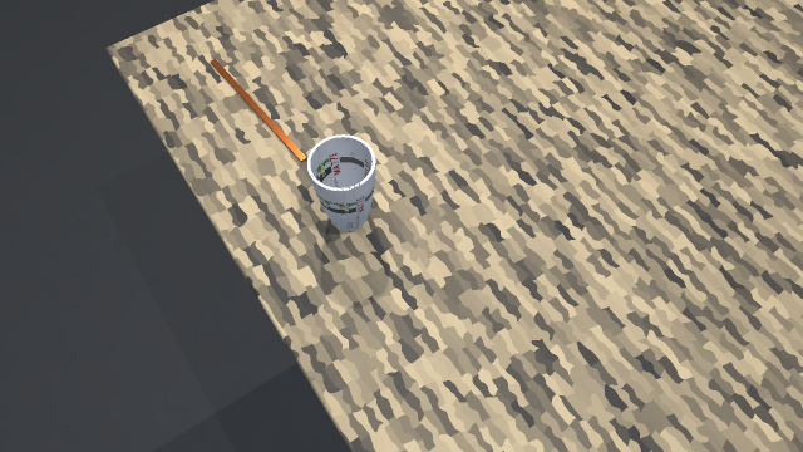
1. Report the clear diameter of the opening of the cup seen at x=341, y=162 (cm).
7.4
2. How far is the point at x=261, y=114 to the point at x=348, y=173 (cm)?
19.8
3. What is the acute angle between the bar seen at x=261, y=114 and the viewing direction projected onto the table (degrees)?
38
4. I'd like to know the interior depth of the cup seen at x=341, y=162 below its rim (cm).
11.9
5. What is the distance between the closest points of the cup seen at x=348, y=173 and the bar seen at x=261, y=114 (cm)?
8.2
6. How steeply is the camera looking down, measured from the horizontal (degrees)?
60
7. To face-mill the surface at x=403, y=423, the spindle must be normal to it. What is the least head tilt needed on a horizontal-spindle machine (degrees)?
90
